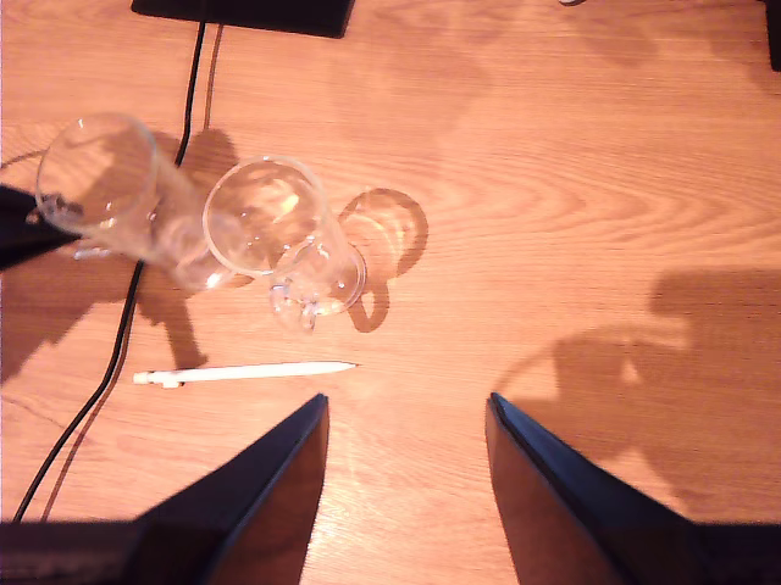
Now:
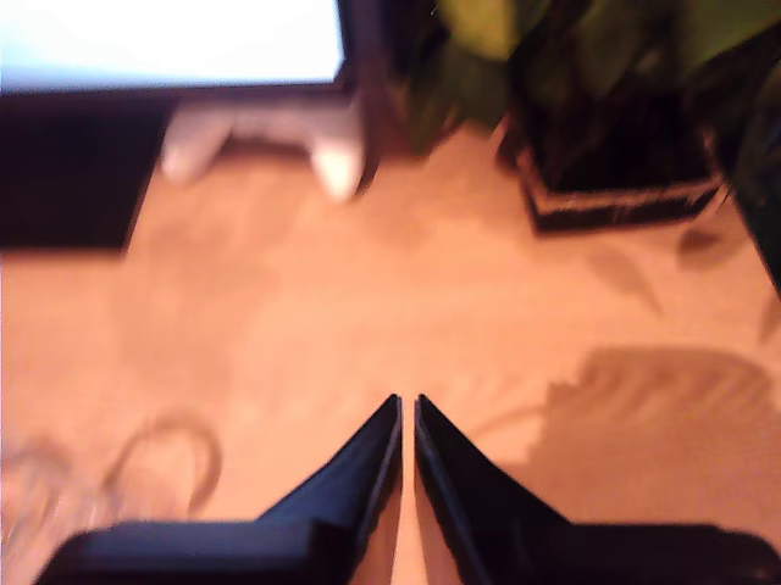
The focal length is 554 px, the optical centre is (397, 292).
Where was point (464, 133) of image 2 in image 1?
out of view
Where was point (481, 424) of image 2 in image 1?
[672, 243]
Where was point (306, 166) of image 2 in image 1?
out of view
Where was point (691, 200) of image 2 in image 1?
out of view
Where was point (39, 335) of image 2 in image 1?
[268, 97]
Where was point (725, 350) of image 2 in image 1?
out of view
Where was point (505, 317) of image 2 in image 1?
[718, 147]
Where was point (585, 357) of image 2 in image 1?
out of view
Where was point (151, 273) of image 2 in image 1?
[369, 53]
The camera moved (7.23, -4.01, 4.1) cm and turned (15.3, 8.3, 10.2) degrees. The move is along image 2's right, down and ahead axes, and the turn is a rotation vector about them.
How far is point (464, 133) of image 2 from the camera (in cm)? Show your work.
Same point in image 1: out of view, so can't triangulate
Estimated depth ≈ 45.6 cm
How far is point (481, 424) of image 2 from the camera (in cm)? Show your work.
Same point in image 1: (672, 243)
Lens distortion: small
With the camera's turn undone = (672, 243) rotated by (-15.3, -8.3, -10.2) degrees = (579, 351)
Parallax in x = 579 - 481 = 98 px
Pixels from centre = 579 - 397 = 182 px
Depth = (focal length × move right - pixels from centre × move ahead) / parallax = (554 × 7.23 - 182 × 4.1) / 98 = (4005.42 - 746.2) / 98 = 3259.22 / 98 = 33.3 cm
